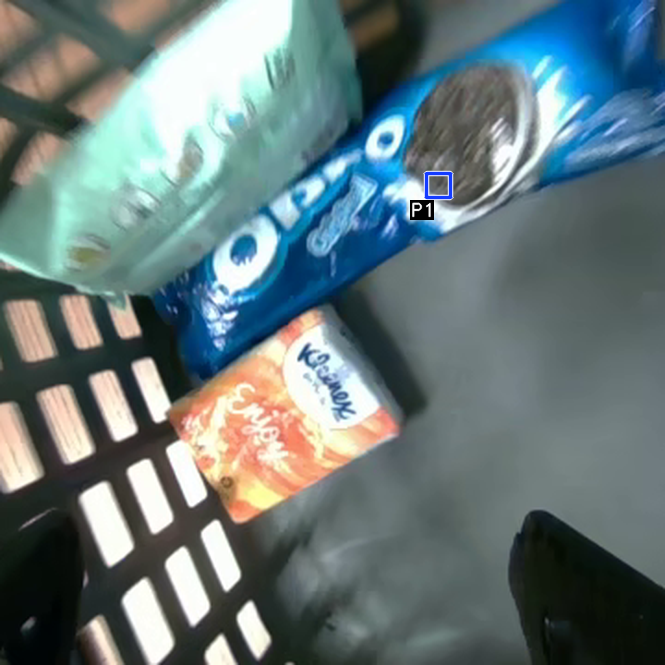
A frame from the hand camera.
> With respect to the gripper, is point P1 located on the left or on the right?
right
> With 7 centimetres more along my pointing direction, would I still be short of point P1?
yes
